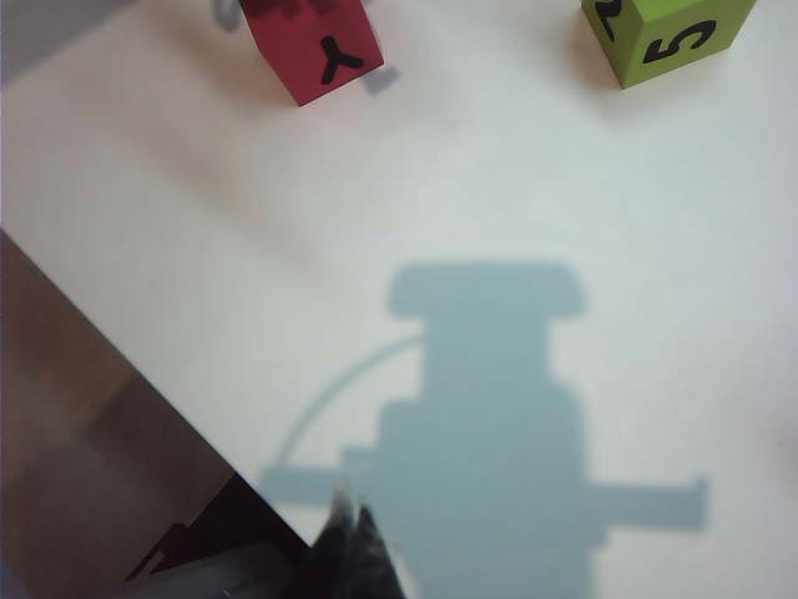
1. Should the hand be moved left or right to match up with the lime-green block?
Right.
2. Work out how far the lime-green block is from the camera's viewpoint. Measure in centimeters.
23cm.
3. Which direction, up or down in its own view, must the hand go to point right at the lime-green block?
Up.
